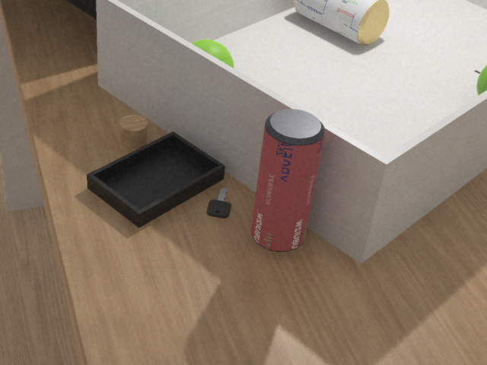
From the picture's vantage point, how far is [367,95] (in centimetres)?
100.2

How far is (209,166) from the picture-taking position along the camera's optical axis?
2.791 ft

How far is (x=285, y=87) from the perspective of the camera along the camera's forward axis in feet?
3.274

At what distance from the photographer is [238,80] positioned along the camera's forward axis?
78.5 cm

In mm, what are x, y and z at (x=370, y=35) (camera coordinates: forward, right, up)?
(1087, 171, 198)

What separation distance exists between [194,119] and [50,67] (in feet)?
0.778

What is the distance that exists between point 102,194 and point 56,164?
75 mm

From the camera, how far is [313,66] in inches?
41.14

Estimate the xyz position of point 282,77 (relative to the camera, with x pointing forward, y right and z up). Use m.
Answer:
(1.017, 0.049, 0.133)

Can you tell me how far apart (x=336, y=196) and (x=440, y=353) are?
0.169m

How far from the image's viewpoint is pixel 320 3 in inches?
43.10

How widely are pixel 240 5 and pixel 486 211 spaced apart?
0.439m

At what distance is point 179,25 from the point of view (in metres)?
1.010

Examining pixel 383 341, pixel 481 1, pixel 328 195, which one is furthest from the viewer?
pixel 481 1

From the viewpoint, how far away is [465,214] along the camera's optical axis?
2.763 ft

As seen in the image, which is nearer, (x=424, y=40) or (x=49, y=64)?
(x=49, y=64)

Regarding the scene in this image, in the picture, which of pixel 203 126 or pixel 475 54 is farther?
pixel 475 54

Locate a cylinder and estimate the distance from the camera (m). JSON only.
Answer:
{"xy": [133, 131], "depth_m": 0.862}

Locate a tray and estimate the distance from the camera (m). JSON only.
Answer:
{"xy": [155, 178], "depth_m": 0.836}
